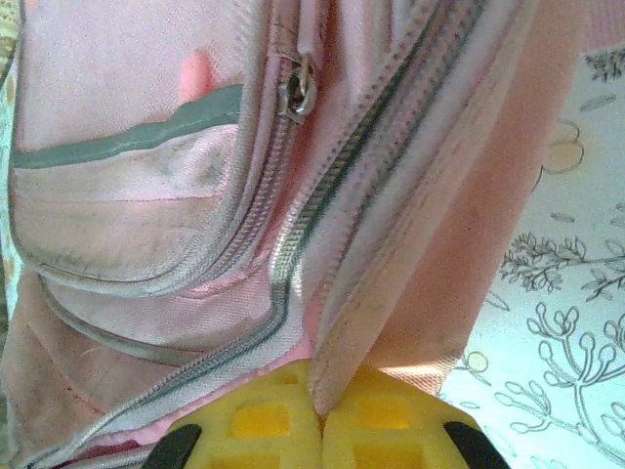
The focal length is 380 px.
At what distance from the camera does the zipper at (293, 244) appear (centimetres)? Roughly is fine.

10 centimetres

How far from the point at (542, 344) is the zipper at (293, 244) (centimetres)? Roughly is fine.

8 centimetres

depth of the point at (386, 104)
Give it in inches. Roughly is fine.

3 inches

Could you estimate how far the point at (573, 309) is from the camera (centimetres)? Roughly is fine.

11 centimetres

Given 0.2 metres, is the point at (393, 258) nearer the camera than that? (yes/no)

yes

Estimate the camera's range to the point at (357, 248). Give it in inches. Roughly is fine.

3 inches

